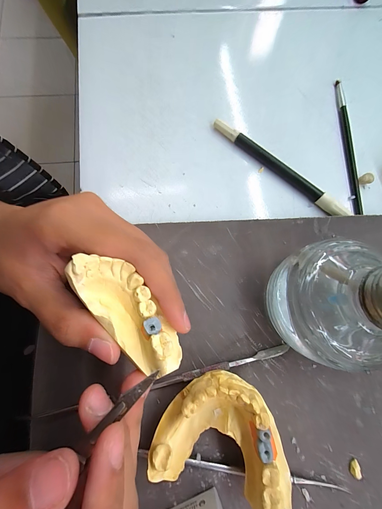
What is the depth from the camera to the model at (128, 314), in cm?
10.1
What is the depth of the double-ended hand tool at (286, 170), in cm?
18.0
